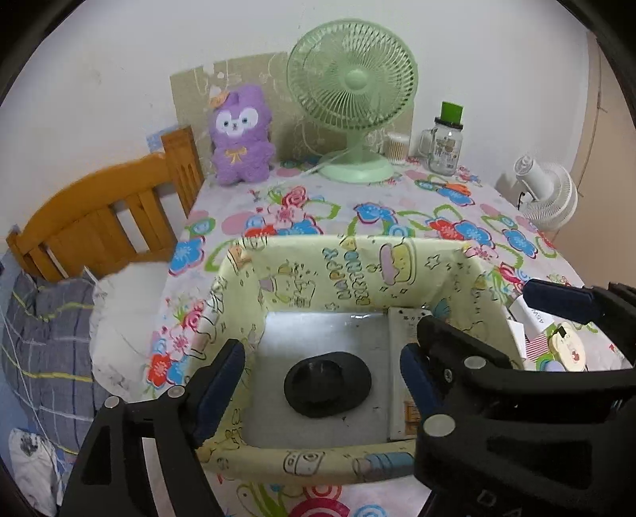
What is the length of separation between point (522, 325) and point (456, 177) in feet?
1.48

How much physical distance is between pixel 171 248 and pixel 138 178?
0.777 feet

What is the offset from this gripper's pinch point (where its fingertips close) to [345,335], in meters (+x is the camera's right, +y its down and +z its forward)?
(0.023, 0.019, 0.093)

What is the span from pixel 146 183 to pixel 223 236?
34.5 centimetres

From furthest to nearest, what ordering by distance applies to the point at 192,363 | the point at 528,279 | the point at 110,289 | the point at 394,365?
1. the point at 110,289
2. the point at 528,279
3. the point at 394,365
4. the point at 192,363

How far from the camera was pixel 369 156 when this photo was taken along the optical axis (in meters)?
0.51

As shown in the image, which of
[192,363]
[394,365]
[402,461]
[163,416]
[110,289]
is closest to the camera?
[163,416]

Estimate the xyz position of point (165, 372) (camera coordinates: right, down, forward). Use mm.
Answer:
(-159, 97, 201)

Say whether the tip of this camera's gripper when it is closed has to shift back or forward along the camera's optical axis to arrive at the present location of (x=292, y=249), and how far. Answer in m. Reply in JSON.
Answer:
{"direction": "forward", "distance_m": 0.051}

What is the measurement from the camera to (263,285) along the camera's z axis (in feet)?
0.69

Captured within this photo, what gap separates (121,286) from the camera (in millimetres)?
373

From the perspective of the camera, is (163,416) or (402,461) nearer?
(163,416)

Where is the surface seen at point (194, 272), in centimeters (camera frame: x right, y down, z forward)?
(-17.0, -0.8, 29.9)

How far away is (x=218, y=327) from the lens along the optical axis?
0.461 feet

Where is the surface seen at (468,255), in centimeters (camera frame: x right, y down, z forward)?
(12.0, -1.8, 17.2)

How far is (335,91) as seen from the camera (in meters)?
0.30

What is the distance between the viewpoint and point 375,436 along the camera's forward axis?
0.527 feet

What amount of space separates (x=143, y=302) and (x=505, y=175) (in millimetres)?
1175

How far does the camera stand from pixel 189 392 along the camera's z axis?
7.1cm

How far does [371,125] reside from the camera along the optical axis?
1.178ft

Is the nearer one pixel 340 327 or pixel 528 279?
pixel 340 327

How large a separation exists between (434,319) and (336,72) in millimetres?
373

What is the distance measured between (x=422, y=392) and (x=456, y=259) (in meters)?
0.14

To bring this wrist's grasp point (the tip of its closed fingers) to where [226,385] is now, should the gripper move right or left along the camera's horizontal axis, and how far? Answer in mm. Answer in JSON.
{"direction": "left", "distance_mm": 38}

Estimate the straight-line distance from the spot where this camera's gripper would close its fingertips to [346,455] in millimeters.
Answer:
63

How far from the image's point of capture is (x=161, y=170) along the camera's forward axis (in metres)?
0.45

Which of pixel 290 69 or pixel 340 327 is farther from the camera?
pixel 290 69
